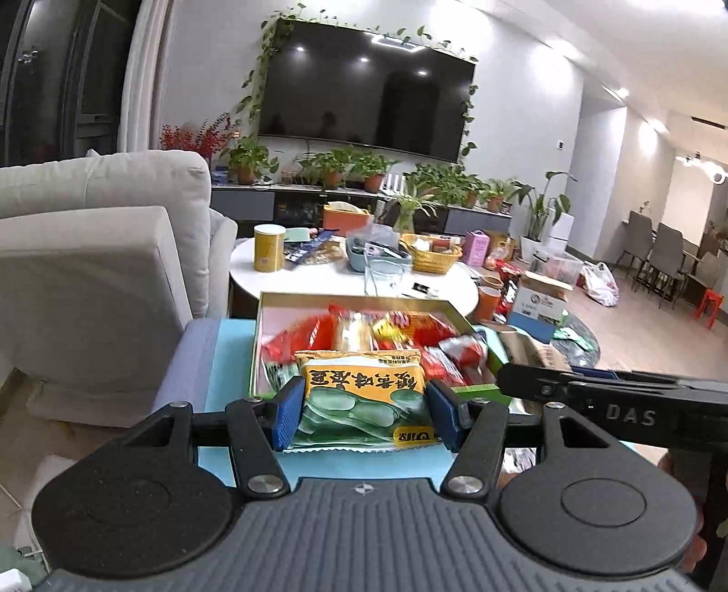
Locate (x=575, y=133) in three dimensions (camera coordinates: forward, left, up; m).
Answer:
(2.813, -2.294, 1.860)

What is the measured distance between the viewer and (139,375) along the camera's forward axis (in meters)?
0.590

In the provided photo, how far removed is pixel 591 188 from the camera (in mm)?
3298

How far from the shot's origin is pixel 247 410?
0.309ft

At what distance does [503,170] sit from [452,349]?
2942mm

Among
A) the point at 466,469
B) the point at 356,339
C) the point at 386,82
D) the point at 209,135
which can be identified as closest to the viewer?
the point at 466,469

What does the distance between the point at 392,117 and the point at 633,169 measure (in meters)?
3.471

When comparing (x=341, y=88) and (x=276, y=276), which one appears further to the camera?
(x=341, y=88)

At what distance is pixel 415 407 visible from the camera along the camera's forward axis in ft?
0.444

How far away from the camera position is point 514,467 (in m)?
0.280

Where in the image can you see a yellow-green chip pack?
[364, 396]

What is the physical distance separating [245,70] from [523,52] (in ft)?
7.971

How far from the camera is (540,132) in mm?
2688

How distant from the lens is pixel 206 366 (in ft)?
1.269

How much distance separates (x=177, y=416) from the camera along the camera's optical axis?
0.085 m

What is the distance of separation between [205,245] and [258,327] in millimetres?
263

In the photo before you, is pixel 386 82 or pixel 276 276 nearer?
pixel 276 276

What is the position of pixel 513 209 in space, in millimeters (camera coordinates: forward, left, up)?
(2868, -1387, 888)
